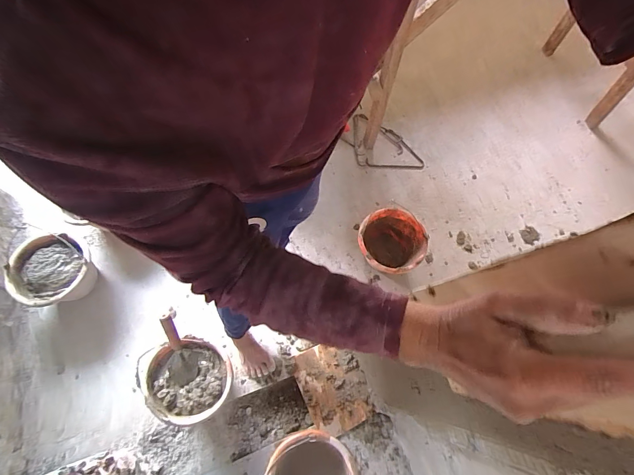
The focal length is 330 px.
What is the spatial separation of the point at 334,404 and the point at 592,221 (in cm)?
131.2

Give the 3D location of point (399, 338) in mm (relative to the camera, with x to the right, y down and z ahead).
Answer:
(69, 85, 279)

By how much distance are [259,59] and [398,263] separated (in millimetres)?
1156

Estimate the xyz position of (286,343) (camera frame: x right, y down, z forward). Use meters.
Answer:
(-0.107, 0.376, 1.178)

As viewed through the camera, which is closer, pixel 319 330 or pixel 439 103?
pixel 319 330

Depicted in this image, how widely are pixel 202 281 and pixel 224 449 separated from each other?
98.5 cm

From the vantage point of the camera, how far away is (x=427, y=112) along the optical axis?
5.287 ft

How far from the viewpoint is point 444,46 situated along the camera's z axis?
5.692ft

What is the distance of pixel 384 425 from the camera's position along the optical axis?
3.641 feet

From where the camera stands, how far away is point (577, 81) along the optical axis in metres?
1.728

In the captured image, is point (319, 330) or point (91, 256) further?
point (91, 256)

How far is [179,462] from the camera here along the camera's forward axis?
1.015 m

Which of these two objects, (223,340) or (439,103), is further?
(439,103)

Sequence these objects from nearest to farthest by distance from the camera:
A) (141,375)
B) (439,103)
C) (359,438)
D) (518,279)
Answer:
(518,279)
(141,375)
(359,438)
(439,103)

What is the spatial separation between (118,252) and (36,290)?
10.80 inches

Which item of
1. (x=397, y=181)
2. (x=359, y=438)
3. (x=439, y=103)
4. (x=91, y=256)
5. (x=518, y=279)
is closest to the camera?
(x=518, y=279)

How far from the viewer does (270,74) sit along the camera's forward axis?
0.238 m

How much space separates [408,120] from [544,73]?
2.784 ft

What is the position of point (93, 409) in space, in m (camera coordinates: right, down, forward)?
(-0.708, 0.547, 1.058)

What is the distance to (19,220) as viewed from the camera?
4.448 ft

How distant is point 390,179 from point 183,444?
1.225m

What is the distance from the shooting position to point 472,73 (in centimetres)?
168.5

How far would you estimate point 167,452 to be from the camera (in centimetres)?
102.2
